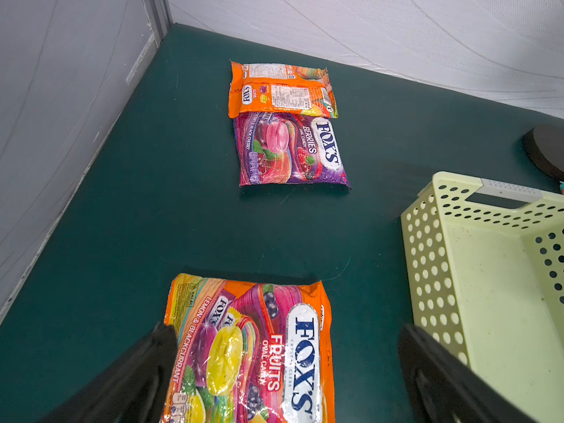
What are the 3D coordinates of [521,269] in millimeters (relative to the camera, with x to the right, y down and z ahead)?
(326, 73, 316)

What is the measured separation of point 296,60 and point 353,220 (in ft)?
1.02

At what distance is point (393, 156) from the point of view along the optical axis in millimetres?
373

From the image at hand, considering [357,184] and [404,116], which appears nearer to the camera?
[357,184]

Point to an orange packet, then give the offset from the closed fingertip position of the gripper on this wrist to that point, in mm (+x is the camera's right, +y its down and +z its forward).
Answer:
[252, 351], offset (-29, 74, 128)

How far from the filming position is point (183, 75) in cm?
38.7

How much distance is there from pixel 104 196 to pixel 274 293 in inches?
9.03

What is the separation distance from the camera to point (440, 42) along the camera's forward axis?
40.7cm

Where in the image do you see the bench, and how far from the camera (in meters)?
[136,219], 0.283 meters

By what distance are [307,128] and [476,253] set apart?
283 millimetres

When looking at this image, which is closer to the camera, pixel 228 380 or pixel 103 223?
pixel 228 380

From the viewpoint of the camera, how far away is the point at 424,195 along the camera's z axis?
27.7 cm

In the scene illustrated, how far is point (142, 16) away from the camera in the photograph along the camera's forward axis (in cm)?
39.6

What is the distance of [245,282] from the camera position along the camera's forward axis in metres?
0.26

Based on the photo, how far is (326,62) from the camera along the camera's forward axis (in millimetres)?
448

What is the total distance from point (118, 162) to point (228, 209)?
0.505 feet

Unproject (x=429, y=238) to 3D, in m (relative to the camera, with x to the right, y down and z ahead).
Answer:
(0.163, 0.027, 0.257)

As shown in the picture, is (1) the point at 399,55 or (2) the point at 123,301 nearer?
(2) the point at 123,301

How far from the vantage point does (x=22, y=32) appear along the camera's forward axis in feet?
0.79
